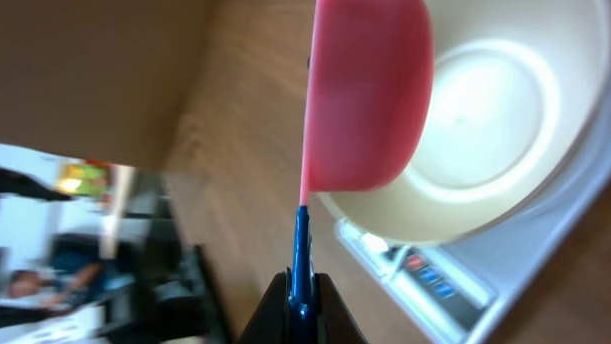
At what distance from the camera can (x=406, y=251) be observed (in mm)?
256

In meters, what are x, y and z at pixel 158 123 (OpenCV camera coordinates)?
(-0.395, -0.130, 0.864)

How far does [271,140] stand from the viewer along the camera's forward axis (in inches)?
18.81

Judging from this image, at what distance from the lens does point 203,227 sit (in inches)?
25.17

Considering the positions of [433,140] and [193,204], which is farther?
[193,204]

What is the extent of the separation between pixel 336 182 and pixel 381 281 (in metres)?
0.219

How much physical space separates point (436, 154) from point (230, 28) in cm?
58.1

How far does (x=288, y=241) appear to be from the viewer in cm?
41.2

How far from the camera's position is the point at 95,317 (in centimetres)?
43.0

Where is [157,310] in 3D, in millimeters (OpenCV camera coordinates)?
(-217, 203, 471)

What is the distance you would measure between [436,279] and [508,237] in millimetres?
59

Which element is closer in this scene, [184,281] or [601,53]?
[601,53]

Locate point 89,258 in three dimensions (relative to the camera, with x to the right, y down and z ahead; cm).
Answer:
(-159.4, 63.8, 236.5)

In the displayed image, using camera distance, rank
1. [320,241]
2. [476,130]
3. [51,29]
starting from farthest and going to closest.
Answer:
1. [51,29]
2. [320,241]
3. [476,130]

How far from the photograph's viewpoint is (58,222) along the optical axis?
2.315m

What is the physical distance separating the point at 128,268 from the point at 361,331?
262.7cm

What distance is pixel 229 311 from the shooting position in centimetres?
51.0

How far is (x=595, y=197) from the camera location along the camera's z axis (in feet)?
0.610

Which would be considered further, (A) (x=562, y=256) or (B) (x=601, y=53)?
(A) (x=562, y=256)

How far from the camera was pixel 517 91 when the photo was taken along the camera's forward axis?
0.634 feet

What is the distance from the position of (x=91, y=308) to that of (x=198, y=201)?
278 mm

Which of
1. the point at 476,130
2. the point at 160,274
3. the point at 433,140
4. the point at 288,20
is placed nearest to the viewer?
the point at 476,130

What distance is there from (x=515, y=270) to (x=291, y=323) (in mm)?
181
